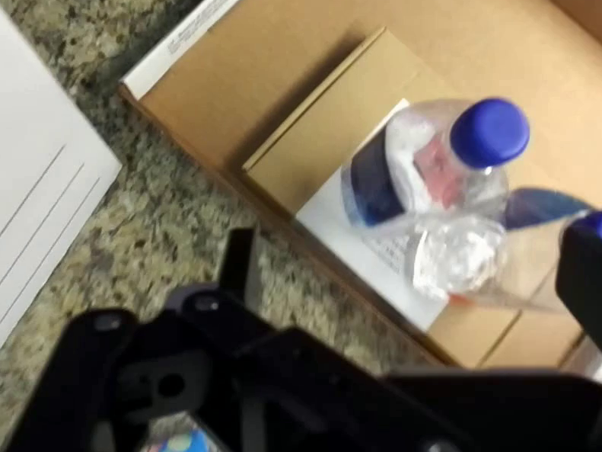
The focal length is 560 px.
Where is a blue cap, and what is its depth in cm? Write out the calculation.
Pixel: (488, 129)
Opposite edges: (456, 154), (522, 114)
Apparent size = √((522 - 456)² + (154 - 114)²) = 77 px
Real size ≈ 3.3 cm
Distance from the camera = focal length · real size / apparent size = 560 · 3.3 / 77 = 24.0 cm
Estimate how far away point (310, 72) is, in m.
0.451
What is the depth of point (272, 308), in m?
0.424
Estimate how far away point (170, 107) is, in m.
0.431
